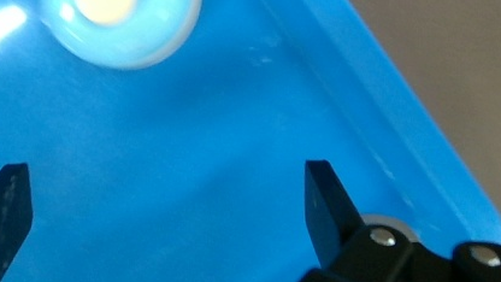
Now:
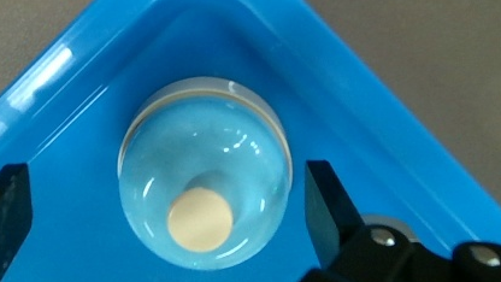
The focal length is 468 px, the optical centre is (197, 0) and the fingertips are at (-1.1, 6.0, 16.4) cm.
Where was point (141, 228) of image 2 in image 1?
[52, 9]
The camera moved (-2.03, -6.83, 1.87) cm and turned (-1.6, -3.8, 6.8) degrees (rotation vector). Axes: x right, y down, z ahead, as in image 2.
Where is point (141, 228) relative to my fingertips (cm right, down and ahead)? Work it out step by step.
In image 1: (52, 9)
Lens distortion: small
Corrected for the turn = (52, 9) rotated by (1.6, 3.8, -6.8) degrees = (87, 11)
Disparity in y = 11 - 228 = -217 px
Pixels from centre = 11 - 0 = 11 px
Depth = (focal length * move down - pixels from centre * move ahead) / disparity = (468 * (-6.83) - 11 * 1.87) / (-217) = (-3196.44 - 20.57) / (-217) = -3217.01 / (-217) = 14.8 cm
Right of the camera = (x - centre x) * depth / focal length = (141 - 197) * 14.8 / 468 = -1.8 cm
Down from the camera = (y - centre y) * depth / focal length = (228 - 0) * 14.8 / 468 = 7.2 cm
Offset = (right, down, depth) - fingertips = (-1.8, 7.2, 14.8) - (-1.1, 6.0, 16.4) = (-0.7, 1.2, -1.6) cm
Between the fingers? maybe
